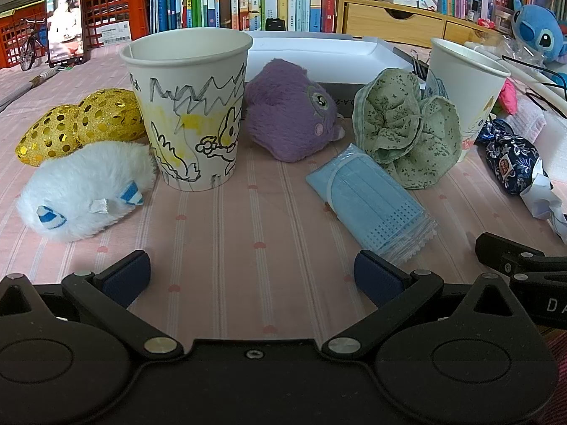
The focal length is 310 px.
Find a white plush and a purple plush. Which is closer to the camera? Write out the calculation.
White plush: pixel (84, 192), depth ≈ 13.8 cm
Purple plush: pixel (290, 112), depth ≈ 20.7 cm
Comparison: 13.8 < 20.7
Closer: white plush
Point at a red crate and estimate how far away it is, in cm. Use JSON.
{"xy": [110, 16], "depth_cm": 47.1}
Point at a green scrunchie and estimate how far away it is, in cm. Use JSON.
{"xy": [407, 129], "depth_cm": 18.5}
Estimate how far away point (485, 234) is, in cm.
13.9
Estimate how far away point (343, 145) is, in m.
0.233
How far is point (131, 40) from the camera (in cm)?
50.2
